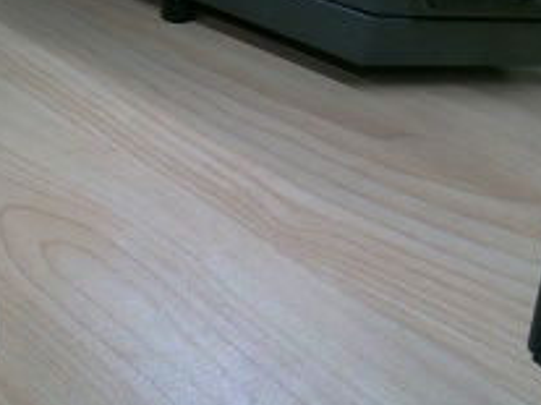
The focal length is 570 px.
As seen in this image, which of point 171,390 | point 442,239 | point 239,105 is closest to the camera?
point 171,390

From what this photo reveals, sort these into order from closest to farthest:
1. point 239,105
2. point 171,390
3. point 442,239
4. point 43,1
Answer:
1. point 171,390
2. point 442,239
3. point 239,105
4. point 43,1

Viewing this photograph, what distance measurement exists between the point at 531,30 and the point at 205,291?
188 mm

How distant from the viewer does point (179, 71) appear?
24.9cm

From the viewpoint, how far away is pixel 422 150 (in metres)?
0.223

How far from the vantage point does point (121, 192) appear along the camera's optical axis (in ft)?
0.599

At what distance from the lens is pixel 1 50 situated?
247 mm

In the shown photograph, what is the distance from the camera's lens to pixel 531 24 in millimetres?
250

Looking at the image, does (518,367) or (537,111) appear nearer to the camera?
(518,367)

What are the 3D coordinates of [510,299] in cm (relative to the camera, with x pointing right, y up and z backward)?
(6.7, -2.7, -17.0)

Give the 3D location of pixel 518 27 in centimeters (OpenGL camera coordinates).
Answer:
(10.3, 7.4, -25.0)

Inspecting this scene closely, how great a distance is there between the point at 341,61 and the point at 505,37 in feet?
0.229

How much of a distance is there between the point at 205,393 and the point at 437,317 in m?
0.068

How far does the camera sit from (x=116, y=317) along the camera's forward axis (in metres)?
0.145

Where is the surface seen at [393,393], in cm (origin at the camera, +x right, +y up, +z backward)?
(2.9, -4.6, -14.1)

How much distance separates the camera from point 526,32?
25.3cm

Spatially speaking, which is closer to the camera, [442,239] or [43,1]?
[442,239]

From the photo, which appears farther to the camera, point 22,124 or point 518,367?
point 22,124

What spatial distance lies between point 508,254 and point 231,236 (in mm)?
86

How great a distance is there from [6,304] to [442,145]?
16.7 cm

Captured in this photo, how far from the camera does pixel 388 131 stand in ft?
0.757

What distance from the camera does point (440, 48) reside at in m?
0.249

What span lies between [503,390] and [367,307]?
38 mm
